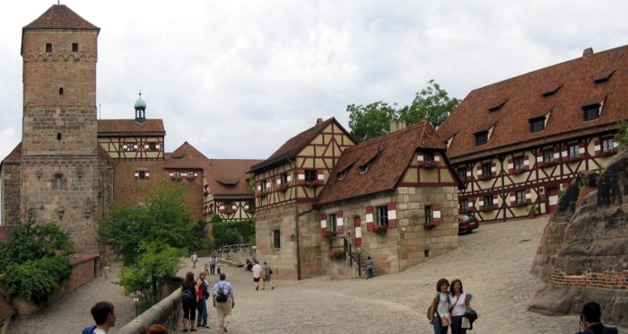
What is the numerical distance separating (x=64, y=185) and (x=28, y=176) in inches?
88.7

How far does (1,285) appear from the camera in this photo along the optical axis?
40.6m

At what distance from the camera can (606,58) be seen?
41.6 metres

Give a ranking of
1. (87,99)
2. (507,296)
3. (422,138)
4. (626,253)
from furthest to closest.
(87,99)
(422,138)
(507,296)
(626,253)

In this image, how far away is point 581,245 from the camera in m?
16.7

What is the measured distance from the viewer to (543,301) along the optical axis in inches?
689

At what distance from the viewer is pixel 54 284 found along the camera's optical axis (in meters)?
41.7

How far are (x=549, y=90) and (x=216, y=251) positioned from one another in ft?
109

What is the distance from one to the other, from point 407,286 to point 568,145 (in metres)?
16.3

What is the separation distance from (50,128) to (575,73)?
32.4 m

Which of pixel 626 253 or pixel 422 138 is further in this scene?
pixel 422 138

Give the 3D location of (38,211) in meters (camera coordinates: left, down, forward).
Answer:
(17.43, 2.81, 54.91)

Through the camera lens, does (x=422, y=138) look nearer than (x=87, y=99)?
Yes

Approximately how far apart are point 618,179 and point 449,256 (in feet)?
55.3

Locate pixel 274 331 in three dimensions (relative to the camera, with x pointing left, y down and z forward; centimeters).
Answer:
(89, 367, 1938)

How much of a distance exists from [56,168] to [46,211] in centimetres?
281

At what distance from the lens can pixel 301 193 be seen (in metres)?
40.9

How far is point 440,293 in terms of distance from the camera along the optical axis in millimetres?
13641

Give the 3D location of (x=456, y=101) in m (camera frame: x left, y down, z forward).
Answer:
(-9.79, -4.54, 59.81)

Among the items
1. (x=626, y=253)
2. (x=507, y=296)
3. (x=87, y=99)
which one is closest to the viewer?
(x=626, y=253)

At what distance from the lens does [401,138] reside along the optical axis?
3622 centimetres

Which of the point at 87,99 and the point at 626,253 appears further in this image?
the point at 87,99

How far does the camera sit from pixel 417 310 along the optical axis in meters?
21.8
